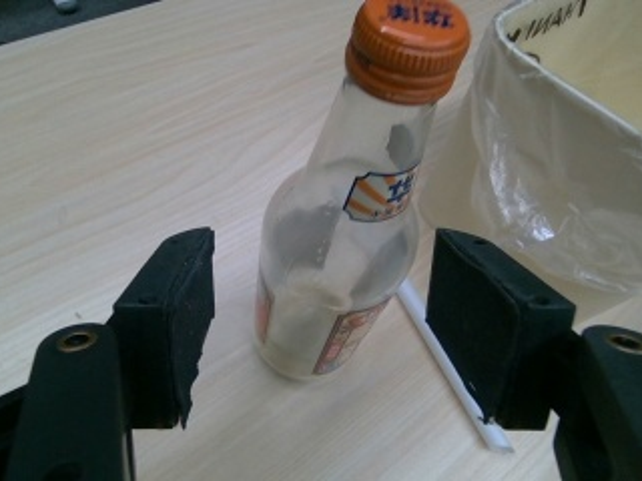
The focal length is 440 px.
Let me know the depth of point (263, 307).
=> Depth: 20 cm.
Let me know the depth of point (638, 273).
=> Depth: 22 cm.
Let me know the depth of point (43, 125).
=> Depth: 33 cm.
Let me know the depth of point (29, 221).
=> Depth: 28 cm.
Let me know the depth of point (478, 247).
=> Depth: 9 cm.
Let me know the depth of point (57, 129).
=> Depth: 33 cm.
